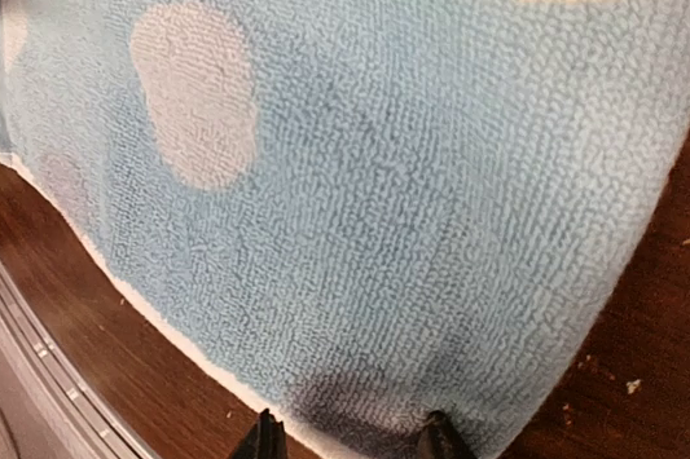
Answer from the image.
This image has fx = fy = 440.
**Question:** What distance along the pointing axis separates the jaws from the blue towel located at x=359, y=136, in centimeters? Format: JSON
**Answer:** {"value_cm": 1.2}

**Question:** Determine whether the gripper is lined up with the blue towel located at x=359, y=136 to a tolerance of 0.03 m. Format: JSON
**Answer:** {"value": false}

